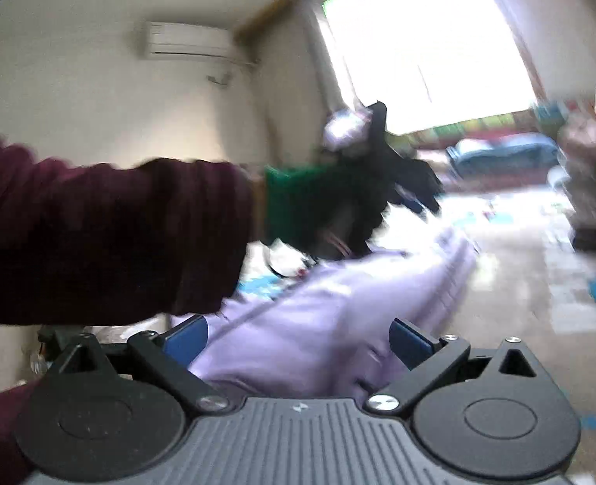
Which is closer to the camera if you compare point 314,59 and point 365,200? Point 365,200
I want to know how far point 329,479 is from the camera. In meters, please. 0.04 metres
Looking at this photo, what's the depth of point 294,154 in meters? 2.42 metres
